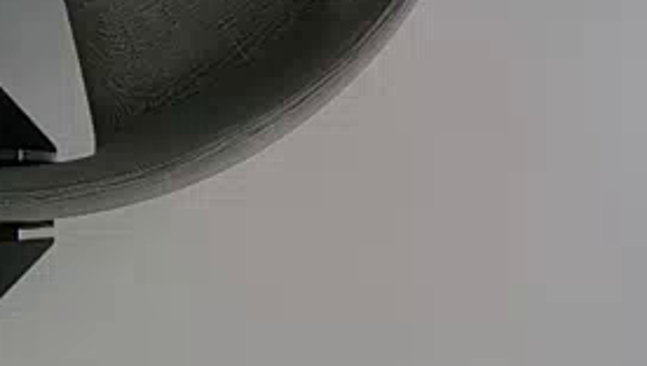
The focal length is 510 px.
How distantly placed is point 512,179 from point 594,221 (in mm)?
62

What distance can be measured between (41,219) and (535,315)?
28.3cm

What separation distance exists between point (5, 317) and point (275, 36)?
0.19 meters

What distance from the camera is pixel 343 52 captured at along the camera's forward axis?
13.2 cm

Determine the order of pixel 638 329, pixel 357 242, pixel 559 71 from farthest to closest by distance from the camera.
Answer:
pixel 638 329, pixel 559 71, pixel 357 242

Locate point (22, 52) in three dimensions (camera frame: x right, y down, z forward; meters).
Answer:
(-0.137, -0.060, 0.215)

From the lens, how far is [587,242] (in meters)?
0.32

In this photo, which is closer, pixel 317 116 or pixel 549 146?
pixel 317 116

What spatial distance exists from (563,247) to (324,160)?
0.16m

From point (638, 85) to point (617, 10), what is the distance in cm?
4.5

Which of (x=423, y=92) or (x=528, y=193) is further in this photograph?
(x=528, y=193)

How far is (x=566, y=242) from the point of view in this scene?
1.029ft

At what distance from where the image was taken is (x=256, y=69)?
0.474 feet

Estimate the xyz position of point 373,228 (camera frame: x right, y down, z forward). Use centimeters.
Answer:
(2.6, 2.5, 27.6)

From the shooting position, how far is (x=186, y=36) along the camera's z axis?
14.0 cm

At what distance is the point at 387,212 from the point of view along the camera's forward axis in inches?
10.93

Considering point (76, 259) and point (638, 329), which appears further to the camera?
point (638, 329)

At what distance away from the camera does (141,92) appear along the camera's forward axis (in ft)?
0.45

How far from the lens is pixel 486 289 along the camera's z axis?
0.988ft

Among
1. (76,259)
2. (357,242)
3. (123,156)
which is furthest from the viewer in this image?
(357,242)

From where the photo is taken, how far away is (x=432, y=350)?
0.29 m

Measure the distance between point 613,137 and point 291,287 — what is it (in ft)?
0.68

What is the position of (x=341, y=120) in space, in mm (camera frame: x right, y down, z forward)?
(8, -32, 264)
